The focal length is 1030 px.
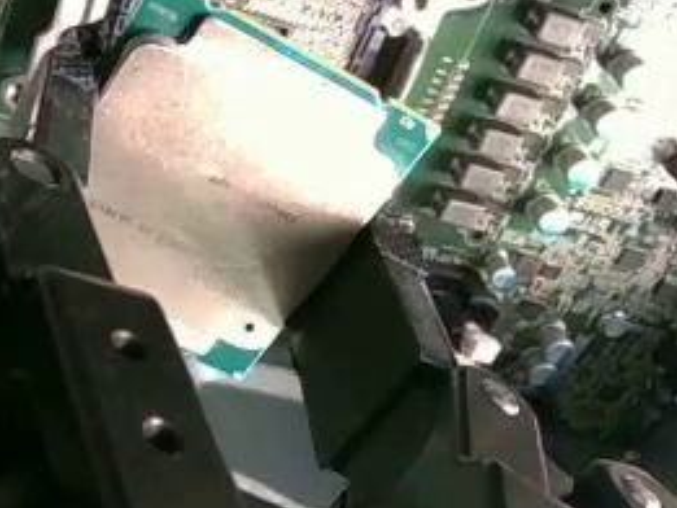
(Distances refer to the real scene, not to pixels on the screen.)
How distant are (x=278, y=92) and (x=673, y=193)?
0.17 meters

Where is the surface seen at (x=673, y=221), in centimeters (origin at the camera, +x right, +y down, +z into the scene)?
(8.7, -0.9, 29.2)

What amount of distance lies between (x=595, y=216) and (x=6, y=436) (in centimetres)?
22.2

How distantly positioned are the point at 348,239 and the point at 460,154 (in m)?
0.12

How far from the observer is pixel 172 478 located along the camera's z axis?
7.4 centimetres

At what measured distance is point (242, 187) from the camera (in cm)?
14.4

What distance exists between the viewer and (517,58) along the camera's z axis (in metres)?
0.25

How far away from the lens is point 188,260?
0.15m

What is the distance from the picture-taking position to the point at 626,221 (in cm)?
29.0

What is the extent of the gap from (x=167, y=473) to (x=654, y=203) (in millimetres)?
234

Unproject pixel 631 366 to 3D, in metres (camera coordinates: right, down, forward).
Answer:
(0.083, 0.033, 0.319)

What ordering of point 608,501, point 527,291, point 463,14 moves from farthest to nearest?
point 527,291 → point 463,14 → point 608,501

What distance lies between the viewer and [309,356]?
148mm

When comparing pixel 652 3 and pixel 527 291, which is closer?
pixel 652 3

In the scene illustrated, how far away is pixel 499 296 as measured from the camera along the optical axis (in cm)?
28.6

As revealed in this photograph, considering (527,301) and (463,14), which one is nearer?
(463,14)

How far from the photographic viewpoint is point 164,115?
13.8 cm

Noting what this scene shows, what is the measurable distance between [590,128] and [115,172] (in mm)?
163

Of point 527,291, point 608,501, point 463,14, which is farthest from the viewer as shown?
point 527,291

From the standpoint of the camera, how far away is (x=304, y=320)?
0.504 ft

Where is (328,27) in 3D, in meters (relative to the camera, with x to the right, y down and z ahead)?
(-0.003, -0.053, 0.241)
